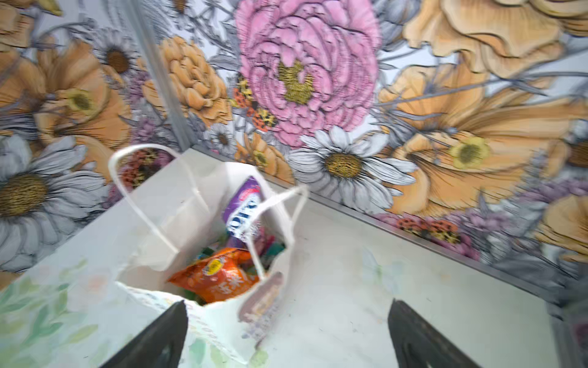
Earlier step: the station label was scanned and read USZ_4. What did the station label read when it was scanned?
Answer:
USZ_4
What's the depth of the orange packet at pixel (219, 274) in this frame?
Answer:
The camera is 27.8cm from the orange packet at pixel (219, 274).
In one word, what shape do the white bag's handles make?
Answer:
Arched
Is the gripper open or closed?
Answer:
It is open
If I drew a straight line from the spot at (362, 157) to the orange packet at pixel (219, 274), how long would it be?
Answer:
40.3cm or so.
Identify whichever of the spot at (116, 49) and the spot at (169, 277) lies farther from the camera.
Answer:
I'd go with the spot at (116, 49).
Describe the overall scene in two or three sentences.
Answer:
A white paper bag with looped handles stands on a pale surface with faint green leaf prints, holding several colourful packets. Behind it are panels printed with large flowers in pink, orange and white. Two dark gripper fingers reach in from the bottom edge.
